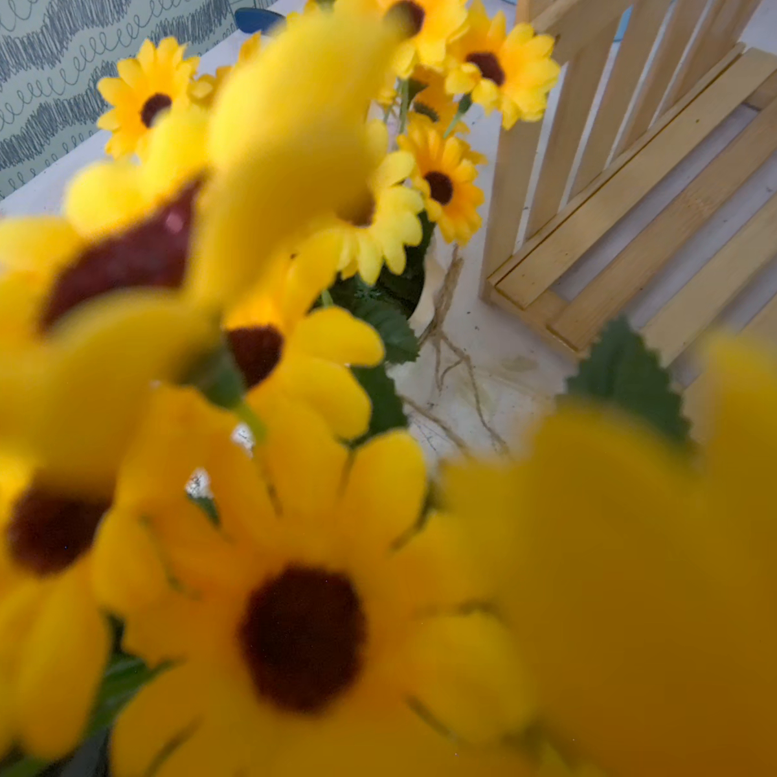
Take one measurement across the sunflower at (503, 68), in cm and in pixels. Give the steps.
Actual span ≈ 2.9 cm
Edges: (455, 41), (547, 93)
Span in pixels = √((547 − 455)² + (93 − 41)²) = 106 px
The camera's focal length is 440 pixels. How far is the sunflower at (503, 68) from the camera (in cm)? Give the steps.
Distance = focal length × actual span / span in pixels = 440 × 2.9 / 106 = 12.0 cm
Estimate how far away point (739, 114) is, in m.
0.251
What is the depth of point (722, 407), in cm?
6.7
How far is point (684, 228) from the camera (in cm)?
23.0
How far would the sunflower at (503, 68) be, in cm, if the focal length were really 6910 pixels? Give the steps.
Distance = focal length × actual span / span in pixels = 6910 × 2.9 / 106 = 189.0 cm
